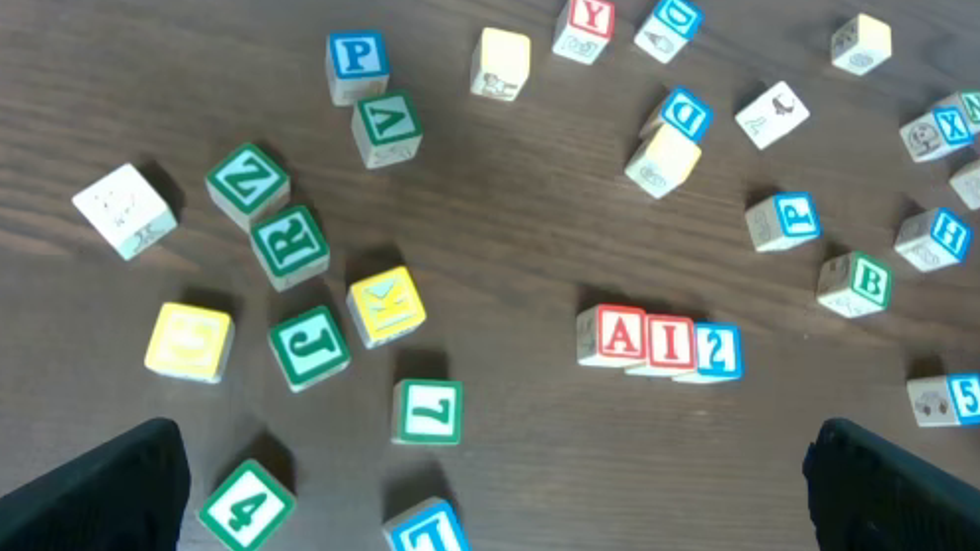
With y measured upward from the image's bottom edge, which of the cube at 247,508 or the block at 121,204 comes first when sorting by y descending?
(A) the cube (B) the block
B

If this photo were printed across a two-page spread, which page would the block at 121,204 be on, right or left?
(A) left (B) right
A

